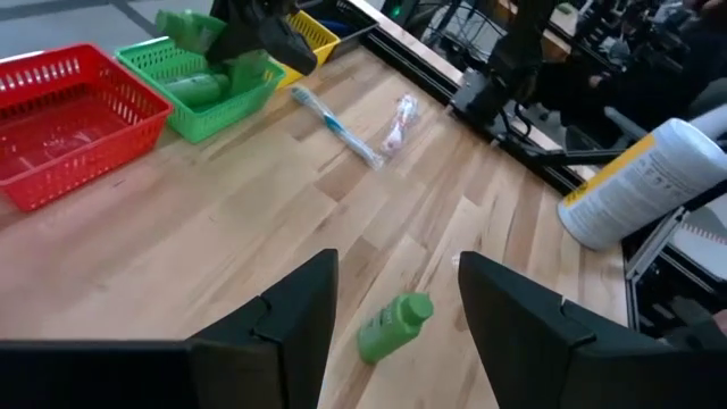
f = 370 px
Query: does moving the white-blue toothbrush at 301,92 to the green bottle at 392,328 mean bringing it closer to the camera or farther from the camera?
Options: closer | farther
Result: closer
Query: To get the white-blue toothbrush at 301,92 onto the green bottle at 392,328, is the required image direction down or up?
Options: down | up
Result: down
Query: Would a 0.022 m gap between the fingers be too small for the green bottle at 392,328?
Options: Yes | No
Result: Yes
